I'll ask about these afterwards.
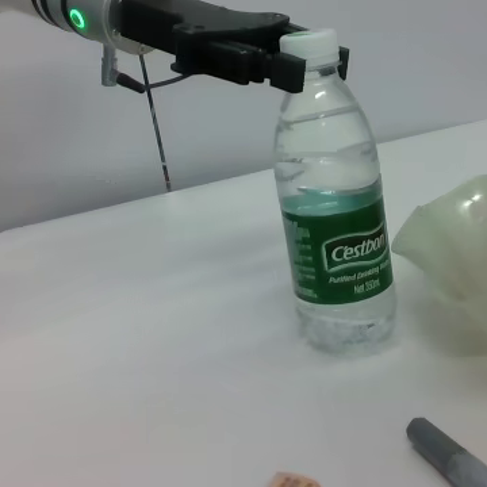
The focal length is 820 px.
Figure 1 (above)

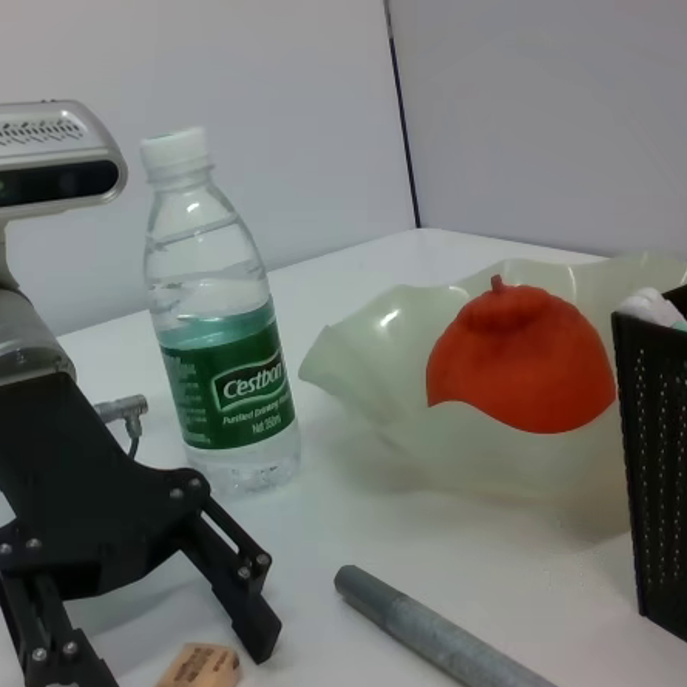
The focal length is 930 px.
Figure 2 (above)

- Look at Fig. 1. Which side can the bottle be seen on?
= right
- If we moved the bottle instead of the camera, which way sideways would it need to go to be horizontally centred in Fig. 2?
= right
